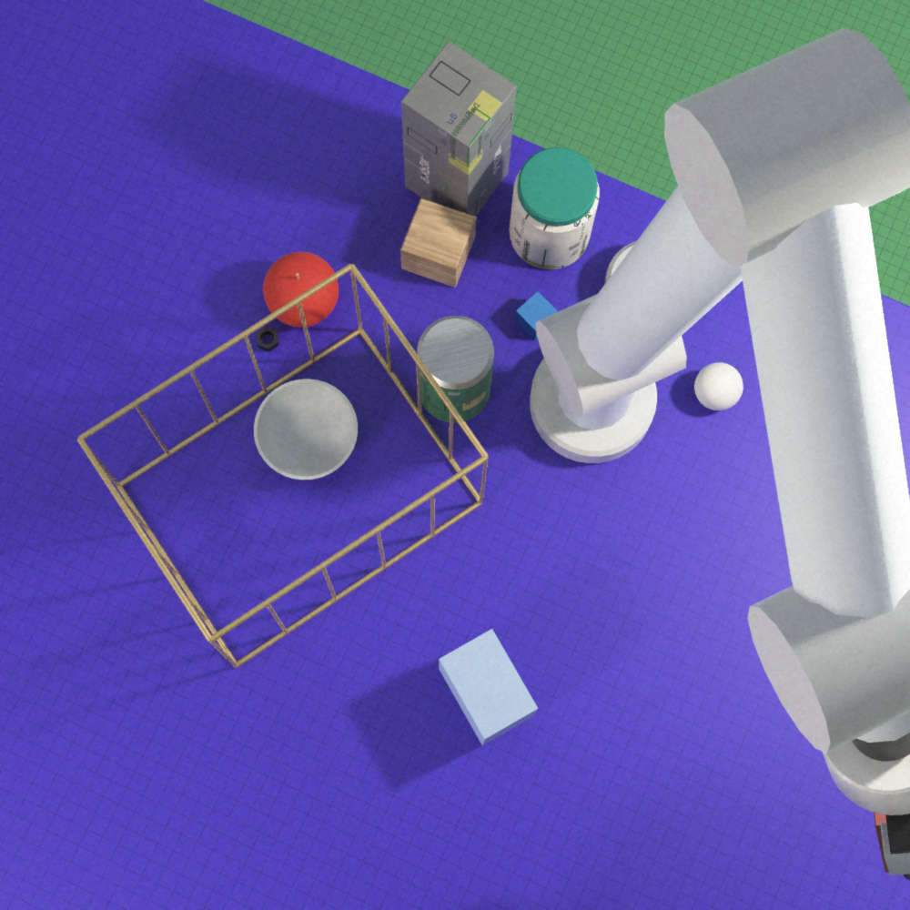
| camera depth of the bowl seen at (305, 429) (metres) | 1.59 |
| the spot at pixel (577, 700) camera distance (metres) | 1.54 |
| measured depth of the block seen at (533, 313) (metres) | 1.59 |
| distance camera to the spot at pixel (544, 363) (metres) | 1.57 |
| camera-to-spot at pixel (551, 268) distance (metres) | 1.62 |
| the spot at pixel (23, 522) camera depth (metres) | 1.57 |
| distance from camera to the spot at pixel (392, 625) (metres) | 1.55 |
